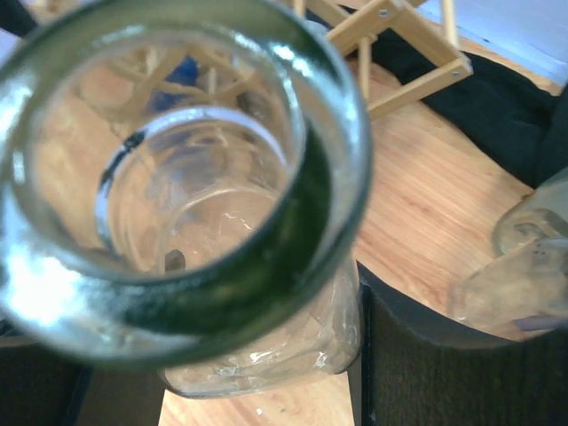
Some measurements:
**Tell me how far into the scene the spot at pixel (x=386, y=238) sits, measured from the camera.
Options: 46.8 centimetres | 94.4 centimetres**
46.8 centimetres

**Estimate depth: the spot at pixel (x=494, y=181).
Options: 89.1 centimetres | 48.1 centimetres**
48.1 centimetres

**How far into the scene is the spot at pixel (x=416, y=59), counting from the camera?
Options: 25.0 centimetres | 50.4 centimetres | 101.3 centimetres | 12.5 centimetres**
50.4 centimetres

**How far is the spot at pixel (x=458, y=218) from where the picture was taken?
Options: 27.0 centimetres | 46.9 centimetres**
46.9 centimetres

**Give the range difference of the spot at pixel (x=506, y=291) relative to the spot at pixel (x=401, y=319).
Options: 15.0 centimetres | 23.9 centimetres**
23.9 centimetres

